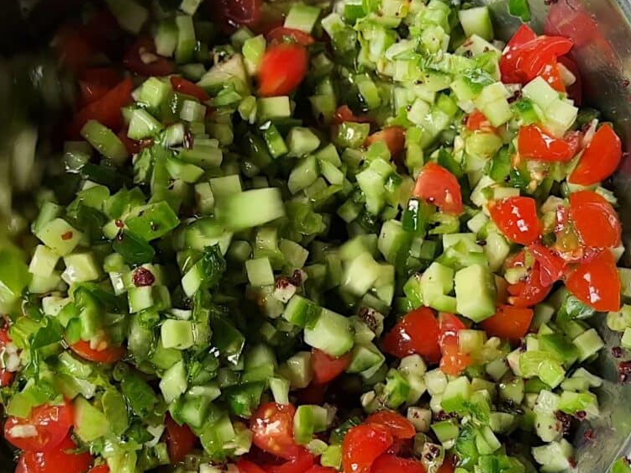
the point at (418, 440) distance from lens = 15.6 inches
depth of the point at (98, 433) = 15.0 inches
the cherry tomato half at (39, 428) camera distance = 15.2 inches
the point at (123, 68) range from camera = 17.1 inches
